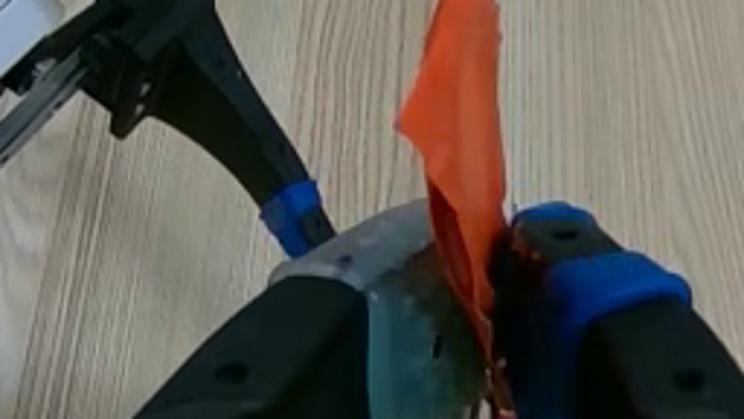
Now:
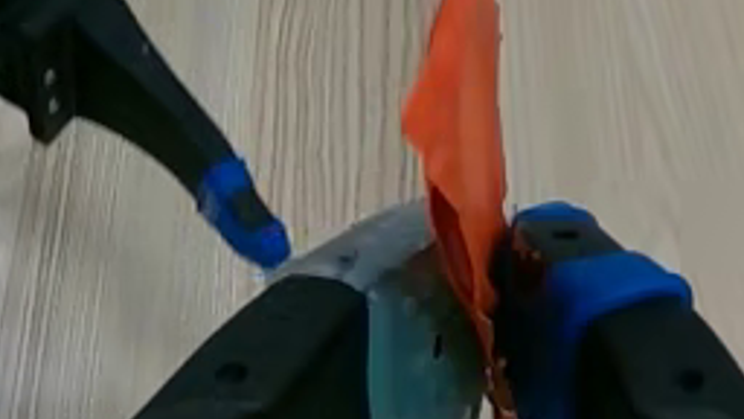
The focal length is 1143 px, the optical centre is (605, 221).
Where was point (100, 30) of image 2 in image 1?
[198, 52]
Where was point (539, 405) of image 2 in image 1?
on the gripper
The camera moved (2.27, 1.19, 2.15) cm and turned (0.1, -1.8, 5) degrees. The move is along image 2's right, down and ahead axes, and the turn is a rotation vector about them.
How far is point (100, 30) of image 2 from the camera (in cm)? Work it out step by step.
Same point in image 1: (198, 52)
Lens distortion: small
With the camera's turn undone = (198, 52) rotated by (-0.1, 1.8, -5) degrees = (225, 90)
Disparity in x = 225 - 100 = 125 px
Pixels from centre = 225 - 605 = -380 px
Depth = (focal length * move right - pixels from centre * move ahead) / disparity = (1143 * 2.27 - (-380) * 2.15) / 125 = (2594.61 - (-817)) / 125 = 3411.61 / 125 = 27.3 cm
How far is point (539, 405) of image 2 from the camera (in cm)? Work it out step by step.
Same point in image 1: it moves with the camera, so can't triangulate
Depth by eye ~ 11.4 cm
